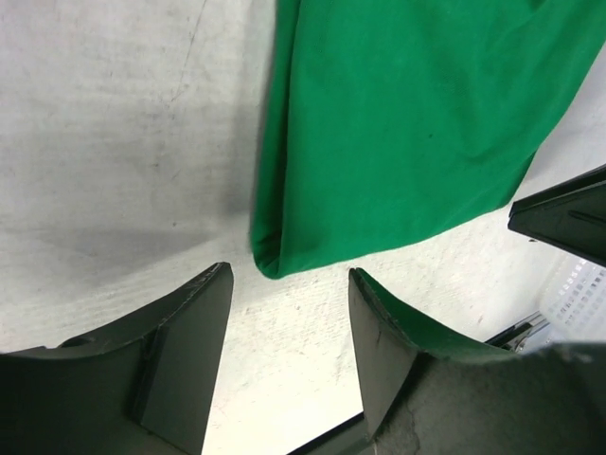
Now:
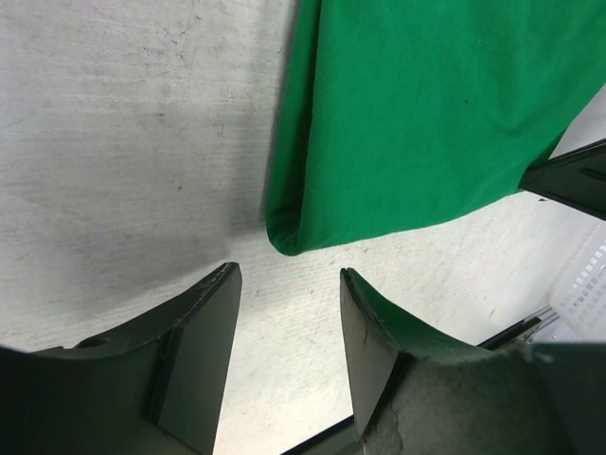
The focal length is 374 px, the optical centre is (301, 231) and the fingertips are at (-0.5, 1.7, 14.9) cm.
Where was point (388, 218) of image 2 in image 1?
[363, 242]
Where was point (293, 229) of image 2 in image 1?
[276, 255]
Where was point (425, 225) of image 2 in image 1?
[401, 245]
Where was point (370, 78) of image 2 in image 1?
[339, 124]
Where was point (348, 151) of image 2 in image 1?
[322, 187]
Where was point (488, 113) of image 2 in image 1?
[451, 144]
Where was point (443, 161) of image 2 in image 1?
[413, 188]
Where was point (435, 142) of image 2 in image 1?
[404, 173]
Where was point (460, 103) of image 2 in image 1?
[425, 138]
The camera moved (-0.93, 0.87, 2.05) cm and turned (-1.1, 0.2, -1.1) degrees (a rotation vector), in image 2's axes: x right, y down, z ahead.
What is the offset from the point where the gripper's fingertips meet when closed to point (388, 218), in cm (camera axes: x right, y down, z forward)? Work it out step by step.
In image 1: (363, 242)
Lens distortion: small
With the camera's turn undone = (363, 242) rotated by (1.1, -0.2, 1.1) degrees = (361, 236)
Parallax in x = 361 - 388 = -27 px
Pixels from centre = 361 - 301 = 60 px
Depth = (focal length * move right - pixels from centre * move ahead) / parallax = (374 * (-0.93) - 60 * 2.05) / (-27) = (-347.82 - 123) / (-27) = -470.82 / (-27) = 17.4 cm
Right of the camera = (x - centre x) * depth / focal length = (388 - 301) * 17.4 / 374 = 4.0 cm
Down from the camera = (y - centre y) * depth / focal length = (218 - 231) * 17.4 / 374 = -0.6 cm
From the fingertips = (right, down, depth) - fingertips = (4.0, -0.6, 17.4) - (-0.5, 1.7, 14.9) = (4.5, -2.3, 2.5) cm
Is that point where the fingertips would close? no
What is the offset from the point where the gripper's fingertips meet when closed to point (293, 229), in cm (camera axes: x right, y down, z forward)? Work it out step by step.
In image 1: (276, 255)
Lens distortion: small
With the camera's turn undone = (276, 255) rotated by (1.1, -0.2, 1.1) degrees = (274, 247)
Parallax in x = 274 - 293 = -19 px
Pixels from centre = 274 - 301 = -27 px
Depth = (focal length * move right - pixels from centre * move ahead) / parallax = (374 * (-0.93) - (-27) * 2.05) / (-19) = (-347.82 - (-55.35)) / (-19) = -292.47 / (-19) = 15.4 cm
Right of the camera = (x - centre x) * depth / focal length = (293 - 301) * 15.4 / 374 = -0.3 cm
Down from the camera = (y - centre y) * depth / focal length = (229 - 231) * 15.4 / 374 = -0.1 cm
From the fingertips = (right, down, depth) - fingertips = (-0.3, -0.1, 15.4) - (-0.5, 1.7, 14.9) = (0.2, -1.8, 0.5) cm
Is that point where the fingertips would close? no
